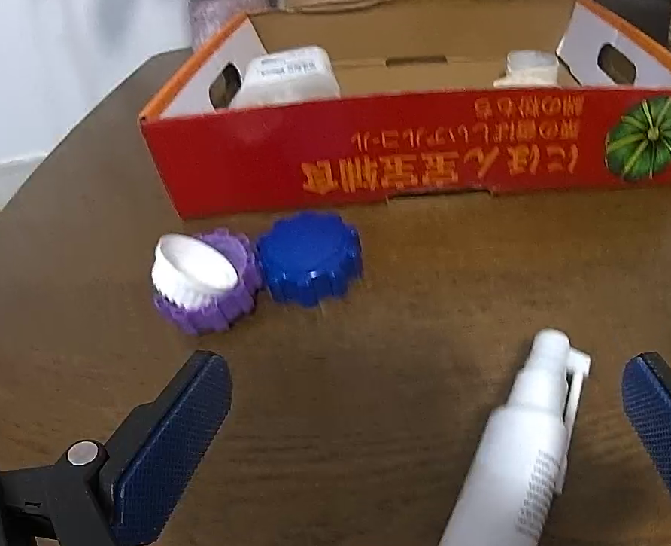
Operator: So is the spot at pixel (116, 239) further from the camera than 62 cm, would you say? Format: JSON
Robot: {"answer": false}
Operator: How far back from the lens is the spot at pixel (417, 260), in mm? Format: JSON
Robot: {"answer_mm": 224}
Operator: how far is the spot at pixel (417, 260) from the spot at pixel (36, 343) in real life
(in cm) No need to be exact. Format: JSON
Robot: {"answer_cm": 22}
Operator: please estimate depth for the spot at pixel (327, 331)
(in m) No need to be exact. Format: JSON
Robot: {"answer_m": 0.20}
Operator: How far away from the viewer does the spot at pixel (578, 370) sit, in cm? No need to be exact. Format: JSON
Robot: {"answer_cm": 15}
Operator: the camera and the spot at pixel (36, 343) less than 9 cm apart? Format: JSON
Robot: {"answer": false}
